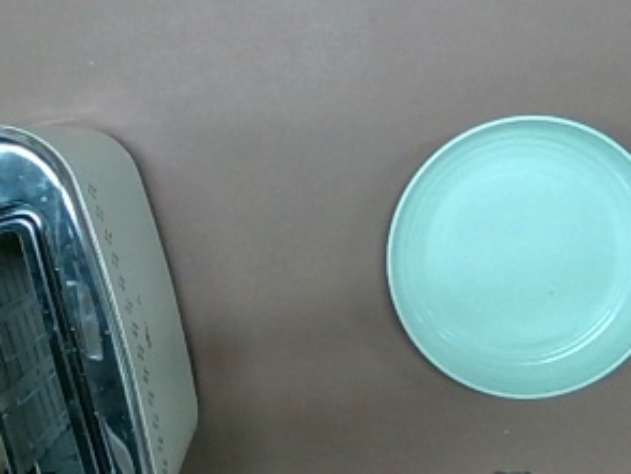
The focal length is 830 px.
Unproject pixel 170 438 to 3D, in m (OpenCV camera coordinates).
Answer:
(-0.085, 0.118, 0.497)

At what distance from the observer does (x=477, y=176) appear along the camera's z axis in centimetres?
59.0

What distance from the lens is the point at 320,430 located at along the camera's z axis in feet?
2.031

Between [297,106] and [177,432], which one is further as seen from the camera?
[297,106]

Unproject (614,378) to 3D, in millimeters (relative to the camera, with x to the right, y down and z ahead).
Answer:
(218, 102, 616)

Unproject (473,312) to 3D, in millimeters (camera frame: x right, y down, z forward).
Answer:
(112, 53, 602)

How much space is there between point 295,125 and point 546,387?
257mm

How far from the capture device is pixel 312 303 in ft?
1.990

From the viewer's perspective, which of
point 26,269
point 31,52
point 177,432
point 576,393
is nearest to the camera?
point 26,269

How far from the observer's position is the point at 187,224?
59.8cm

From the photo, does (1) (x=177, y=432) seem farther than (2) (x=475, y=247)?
No

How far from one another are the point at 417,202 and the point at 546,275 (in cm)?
10.8

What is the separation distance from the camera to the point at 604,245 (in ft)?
1.955

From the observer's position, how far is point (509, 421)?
2.033 feet

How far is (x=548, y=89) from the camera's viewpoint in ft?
1.928

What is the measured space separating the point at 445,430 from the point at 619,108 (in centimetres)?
26.4

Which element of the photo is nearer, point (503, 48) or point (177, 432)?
point (177, 432)

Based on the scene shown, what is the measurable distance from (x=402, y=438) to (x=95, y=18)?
0.376m

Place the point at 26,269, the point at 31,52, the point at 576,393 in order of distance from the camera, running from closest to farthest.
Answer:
the point at 26,269, the point at 31,52, the point at 576,393

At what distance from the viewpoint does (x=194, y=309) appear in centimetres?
60.6

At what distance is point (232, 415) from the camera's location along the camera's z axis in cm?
61.7

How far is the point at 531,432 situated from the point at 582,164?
19.9cm

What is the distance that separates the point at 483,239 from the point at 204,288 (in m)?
0.203
